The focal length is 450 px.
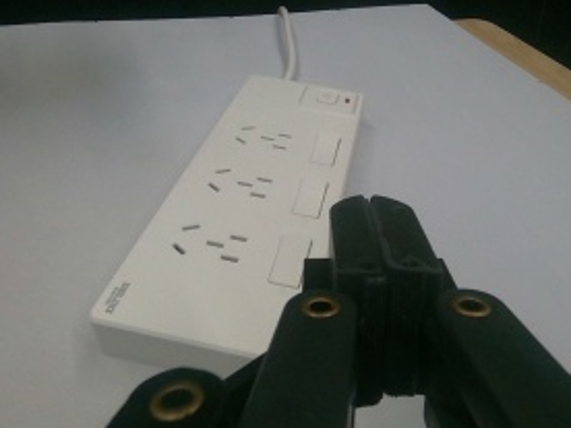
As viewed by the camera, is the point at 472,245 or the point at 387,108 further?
the point at 387,108

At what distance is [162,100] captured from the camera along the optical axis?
1.130ft

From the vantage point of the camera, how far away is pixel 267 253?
208 mm

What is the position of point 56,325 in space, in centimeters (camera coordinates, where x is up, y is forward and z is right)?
(-4.9, 20.4, -9.9)

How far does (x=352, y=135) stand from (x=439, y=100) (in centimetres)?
13.8

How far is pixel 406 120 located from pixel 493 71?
0.149 metres

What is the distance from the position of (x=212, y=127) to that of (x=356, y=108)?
0.338 feet

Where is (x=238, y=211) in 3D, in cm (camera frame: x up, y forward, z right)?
(0.1, 22.7, -2.3)

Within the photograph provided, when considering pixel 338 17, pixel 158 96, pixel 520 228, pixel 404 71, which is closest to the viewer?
pixel 520 228

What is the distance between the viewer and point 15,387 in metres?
0.184

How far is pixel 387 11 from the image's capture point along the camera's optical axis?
0.523 meters

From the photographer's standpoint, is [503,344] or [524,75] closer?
[503,344]

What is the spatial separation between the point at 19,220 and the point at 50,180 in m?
0.033

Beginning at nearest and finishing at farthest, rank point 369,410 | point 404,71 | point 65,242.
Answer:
point 369,410, point 65,242, point 404,71

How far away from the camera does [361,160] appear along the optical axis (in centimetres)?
30.4

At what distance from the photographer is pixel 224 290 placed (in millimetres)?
193

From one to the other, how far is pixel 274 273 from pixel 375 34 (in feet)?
1.181

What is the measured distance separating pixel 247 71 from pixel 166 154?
0.130 m

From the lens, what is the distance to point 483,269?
239mm

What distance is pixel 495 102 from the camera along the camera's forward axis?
378 mm

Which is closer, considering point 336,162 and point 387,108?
point 336,162

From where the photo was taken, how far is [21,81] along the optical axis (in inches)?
13.78

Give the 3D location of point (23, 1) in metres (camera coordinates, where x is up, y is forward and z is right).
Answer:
(0.257, 0.556, -0.313)
